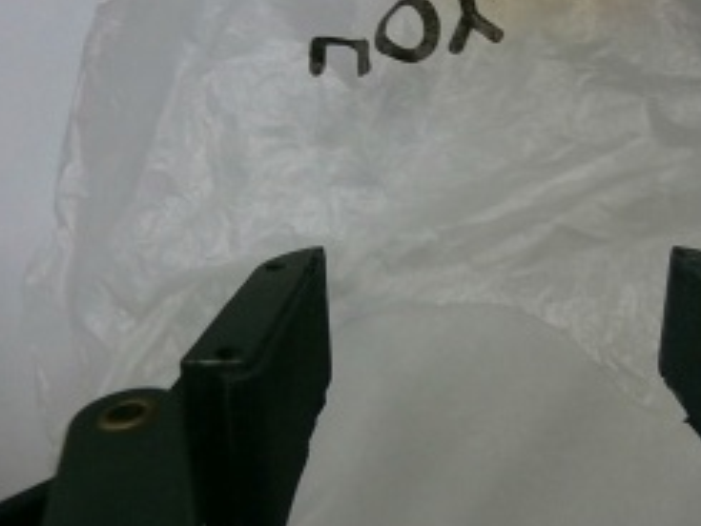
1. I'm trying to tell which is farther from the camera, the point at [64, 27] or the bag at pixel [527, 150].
The point at [64, 27]
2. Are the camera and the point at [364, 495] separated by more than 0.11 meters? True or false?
True
